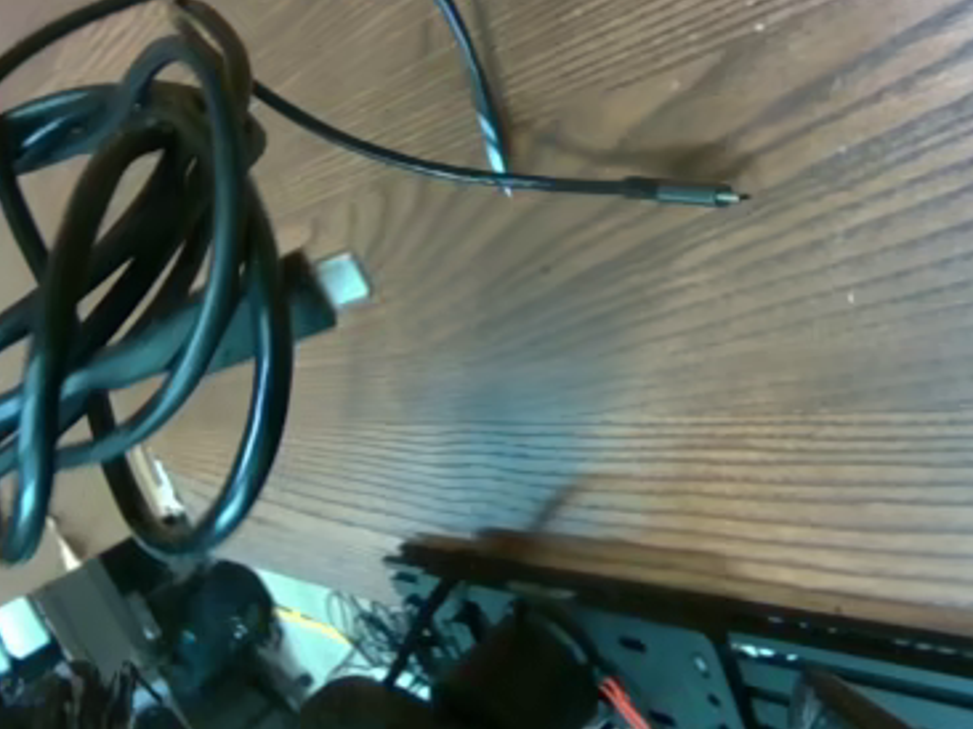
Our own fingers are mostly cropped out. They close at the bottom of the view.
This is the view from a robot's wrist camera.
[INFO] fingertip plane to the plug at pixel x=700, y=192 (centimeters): 20.8
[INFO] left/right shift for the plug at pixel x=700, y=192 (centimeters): right 7.5
